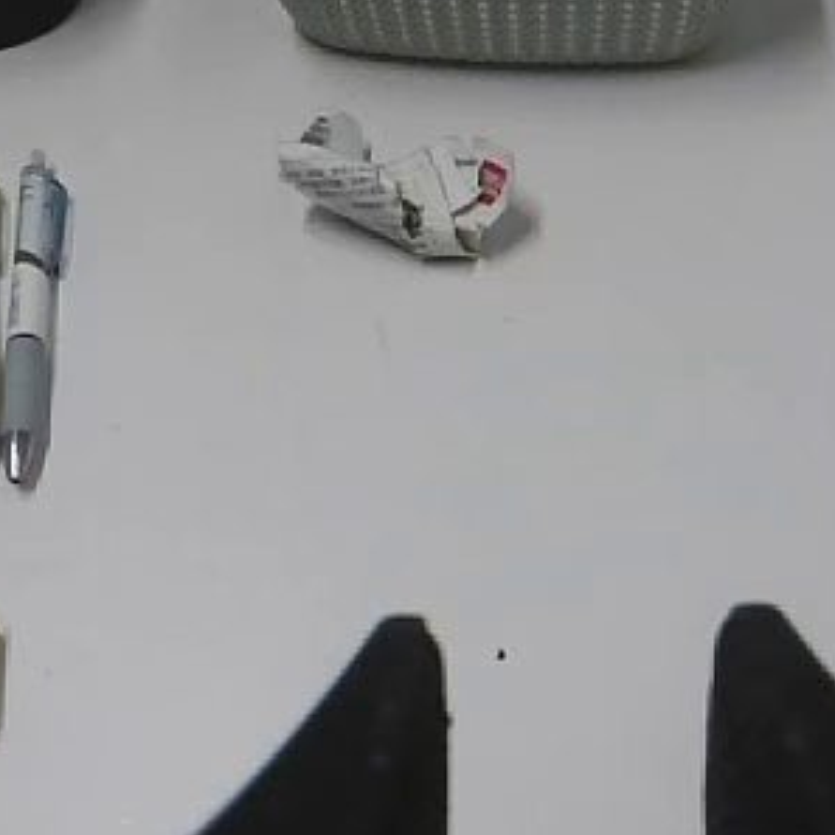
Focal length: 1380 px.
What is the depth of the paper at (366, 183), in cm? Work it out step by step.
Actual size ≈ 7.4 cm
Edge pixels: (278, 168), (508, 209)
Size in pixels = √((508 - 278)² + (209 - 168)²) = 234 px
Distance = focal length · actual size / size in pixels = 1380 · 7.4 / 234 = 43.6 cm
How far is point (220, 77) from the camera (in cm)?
50.7
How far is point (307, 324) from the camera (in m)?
0.433
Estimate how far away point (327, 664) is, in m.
0.362
